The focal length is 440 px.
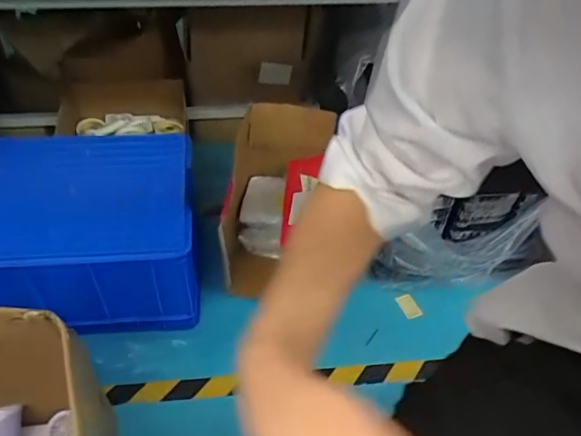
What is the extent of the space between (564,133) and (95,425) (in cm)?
90.0

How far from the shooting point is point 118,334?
102.1cm

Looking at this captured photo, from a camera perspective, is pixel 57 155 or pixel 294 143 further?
pixel 294 143

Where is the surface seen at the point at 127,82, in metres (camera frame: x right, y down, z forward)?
(-0.468, -0.389, 1.221)

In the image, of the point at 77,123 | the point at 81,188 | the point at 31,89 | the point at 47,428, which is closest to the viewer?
the point at 47,428

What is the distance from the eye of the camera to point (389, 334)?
1161 mm

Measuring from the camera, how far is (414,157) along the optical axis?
0.31 metres

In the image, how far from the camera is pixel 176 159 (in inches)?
39.33

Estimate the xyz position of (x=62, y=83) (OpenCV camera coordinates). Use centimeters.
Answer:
(-61.5, -36.3, 113.0)

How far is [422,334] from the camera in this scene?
1.14 metres

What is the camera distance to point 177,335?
1059 millimetres

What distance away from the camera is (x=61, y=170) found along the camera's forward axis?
0.93m

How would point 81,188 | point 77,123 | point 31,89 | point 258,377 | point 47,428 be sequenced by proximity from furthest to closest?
point 77,123 → point 31,89 → point 81,188 → point 47,428 → point 258,377

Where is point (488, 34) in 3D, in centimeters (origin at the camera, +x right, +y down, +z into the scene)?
(9.4, -8.8, 21.8)

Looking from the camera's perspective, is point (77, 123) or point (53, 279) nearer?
point (53, 279)

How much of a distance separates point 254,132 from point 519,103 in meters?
0.88

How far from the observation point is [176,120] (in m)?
1.34

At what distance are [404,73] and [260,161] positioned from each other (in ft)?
3.01

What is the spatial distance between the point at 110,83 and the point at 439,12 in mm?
1139

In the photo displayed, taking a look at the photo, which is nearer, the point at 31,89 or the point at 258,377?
the point at 258,377

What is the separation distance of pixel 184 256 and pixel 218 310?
0.885 feet

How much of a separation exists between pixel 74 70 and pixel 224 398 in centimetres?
90.2

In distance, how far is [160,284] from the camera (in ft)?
2.95
